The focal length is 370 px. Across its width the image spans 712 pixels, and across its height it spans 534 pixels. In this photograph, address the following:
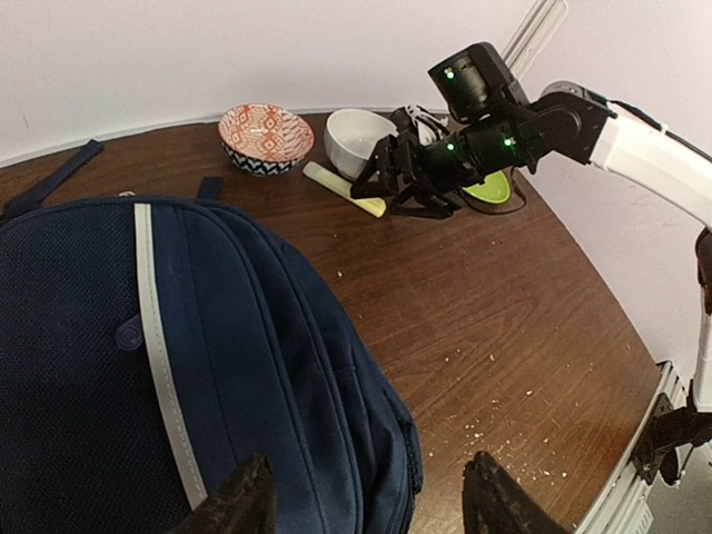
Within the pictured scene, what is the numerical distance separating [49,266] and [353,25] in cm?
52.8

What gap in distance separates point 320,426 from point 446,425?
0.222 metres

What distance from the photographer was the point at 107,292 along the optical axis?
0.152 metres

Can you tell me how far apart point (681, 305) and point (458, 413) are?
0.564m

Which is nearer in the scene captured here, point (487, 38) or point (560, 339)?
point (560, 339)

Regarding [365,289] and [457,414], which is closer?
[457,414]

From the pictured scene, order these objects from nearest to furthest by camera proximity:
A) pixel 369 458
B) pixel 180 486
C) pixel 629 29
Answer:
1. pixel 180 486
2. pixel 369 458
3. pixel 629 29

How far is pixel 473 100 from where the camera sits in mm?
314

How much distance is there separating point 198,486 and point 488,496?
0.121 meters

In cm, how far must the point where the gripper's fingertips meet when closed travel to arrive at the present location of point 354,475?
10.2

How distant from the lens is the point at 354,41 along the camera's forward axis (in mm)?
511

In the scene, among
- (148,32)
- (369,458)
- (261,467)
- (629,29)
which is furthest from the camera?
(629,29)

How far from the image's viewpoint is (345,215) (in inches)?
18.29

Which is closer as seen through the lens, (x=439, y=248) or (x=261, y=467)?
(x=261, y=467)

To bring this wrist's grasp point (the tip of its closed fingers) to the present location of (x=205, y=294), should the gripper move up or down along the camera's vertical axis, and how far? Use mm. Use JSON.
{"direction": "up", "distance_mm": 45}

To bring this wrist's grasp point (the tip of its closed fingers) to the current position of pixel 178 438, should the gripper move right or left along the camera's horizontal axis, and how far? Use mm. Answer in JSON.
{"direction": "left", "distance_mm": 82}

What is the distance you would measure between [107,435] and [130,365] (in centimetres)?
3.4

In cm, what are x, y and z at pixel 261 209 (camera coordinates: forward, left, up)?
(42.1, 12.1, 8.0)

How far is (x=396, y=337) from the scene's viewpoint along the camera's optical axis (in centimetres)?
39.5

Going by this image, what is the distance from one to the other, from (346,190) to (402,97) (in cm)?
32.9

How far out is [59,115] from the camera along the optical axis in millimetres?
336

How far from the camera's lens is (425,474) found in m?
0.322

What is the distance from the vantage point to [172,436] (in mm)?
137

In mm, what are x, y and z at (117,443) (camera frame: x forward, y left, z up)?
(125, 106, -70)

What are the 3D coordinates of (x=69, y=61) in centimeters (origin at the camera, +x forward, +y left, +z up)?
(29.4, 34.8, 25.5)

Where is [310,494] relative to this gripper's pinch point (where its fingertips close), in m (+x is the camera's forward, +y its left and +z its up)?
(0.064, 0.027, -0.050)

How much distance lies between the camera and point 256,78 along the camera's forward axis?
0.480 meters
